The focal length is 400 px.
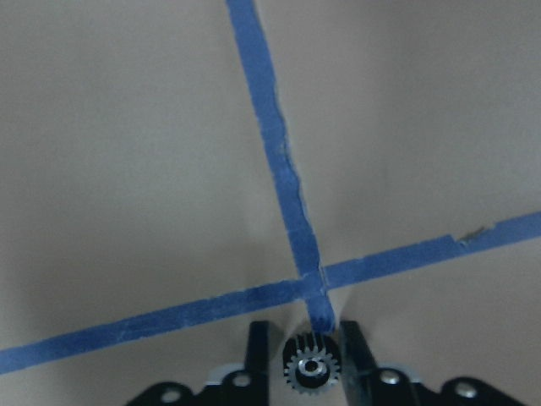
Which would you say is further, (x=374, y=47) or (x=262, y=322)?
(x=262, y=322)

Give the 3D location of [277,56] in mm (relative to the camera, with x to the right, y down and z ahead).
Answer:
(0, -50, 136)

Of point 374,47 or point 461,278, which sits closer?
point 374,47

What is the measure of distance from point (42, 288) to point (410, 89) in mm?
160

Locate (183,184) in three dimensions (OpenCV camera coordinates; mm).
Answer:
(-35, -7, 148)

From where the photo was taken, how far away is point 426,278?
0.161 meters

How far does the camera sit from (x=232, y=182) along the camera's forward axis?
5.82 inches

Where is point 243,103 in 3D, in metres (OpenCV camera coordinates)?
(-0.012, -0.035, 0.140)

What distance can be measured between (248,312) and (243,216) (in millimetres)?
41

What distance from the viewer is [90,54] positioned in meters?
0.134

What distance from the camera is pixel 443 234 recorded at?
6.15 inches

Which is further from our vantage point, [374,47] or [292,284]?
[292,284]

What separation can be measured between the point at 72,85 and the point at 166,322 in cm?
9.7

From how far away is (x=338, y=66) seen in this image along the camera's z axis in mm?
138

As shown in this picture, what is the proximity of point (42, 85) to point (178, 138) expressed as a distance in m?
0.049

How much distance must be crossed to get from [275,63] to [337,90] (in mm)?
24

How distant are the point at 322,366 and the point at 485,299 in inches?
2.90

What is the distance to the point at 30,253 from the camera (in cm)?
15.3

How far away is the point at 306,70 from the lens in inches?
5.44

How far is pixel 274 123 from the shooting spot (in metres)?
0.142

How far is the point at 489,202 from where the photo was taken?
0.153m
